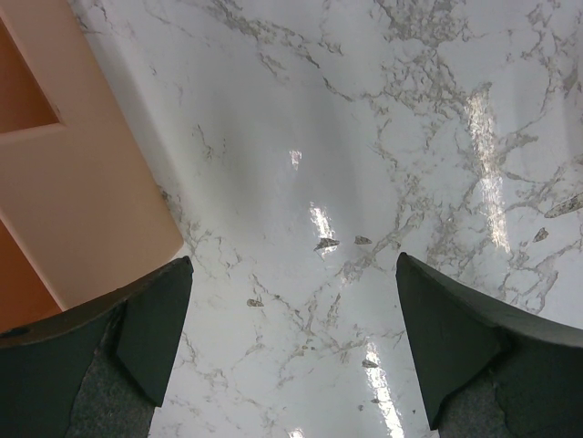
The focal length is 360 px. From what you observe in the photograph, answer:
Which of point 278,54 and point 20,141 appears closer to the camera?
point 20,141

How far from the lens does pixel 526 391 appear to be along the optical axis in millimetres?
65

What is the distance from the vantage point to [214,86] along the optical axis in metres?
0.178

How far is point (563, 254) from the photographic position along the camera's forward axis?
188 mm

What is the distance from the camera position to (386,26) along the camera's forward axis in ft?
0.519

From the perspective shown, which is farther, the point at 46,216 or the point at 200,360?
the point at 200,360

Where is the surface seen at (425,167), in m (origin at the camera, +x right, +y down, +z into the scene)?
(0.065, -0.027, 0.180)

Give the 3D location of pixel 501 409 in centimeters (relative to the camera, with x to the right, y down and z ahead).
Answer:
(4.2, 3.9, 7.3)

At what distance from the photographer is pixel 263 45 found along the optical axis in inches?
6.61

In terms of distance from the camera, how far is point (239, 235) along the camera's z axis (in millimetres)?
210

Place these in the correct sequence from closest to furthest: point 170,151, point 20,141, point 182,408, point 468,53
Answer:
point 20,141 < point 468,53 < point 170,151 < point 182,408

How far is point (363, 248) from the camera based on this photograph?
7.96 inches

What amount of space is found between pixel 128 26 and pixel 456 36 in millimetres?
154

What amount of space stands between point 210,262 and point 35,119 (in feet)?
0.379

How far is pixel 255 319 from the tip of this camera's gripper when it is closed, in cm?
9.8

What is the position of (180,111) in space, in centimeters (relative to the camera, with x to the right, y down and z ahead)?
(-6.0, -5.7, 18.5)

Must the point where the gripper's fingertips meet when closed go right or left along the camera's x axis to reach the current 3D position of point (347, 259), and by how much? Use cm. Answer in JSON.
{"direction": "right", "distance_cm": 3.1}

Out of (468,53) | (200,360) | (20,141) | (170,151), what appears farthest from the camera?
(200,360)

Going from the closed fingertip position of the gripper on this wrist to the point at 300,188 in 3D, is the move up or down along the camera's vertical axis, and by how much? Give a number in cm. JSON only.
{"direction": "up", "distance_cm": 3.6}

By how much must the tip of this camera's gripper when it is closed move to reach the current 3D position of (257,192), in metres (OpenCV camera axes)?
(-0.020, -0.034, 0.048)

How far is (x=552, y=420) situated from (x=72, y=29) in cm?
22.5

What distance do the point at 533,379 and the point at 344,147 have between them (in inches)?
5.38

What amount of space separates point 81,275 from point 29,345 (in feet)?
0.279

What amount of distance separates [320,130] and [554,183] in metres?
0.119

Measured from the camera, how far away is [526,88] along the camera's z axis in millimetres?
161

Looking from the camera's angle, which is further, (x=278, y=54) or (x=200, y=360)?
(x=200, y=360)

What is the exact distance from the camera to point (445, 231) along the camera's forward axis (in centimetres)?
19.2
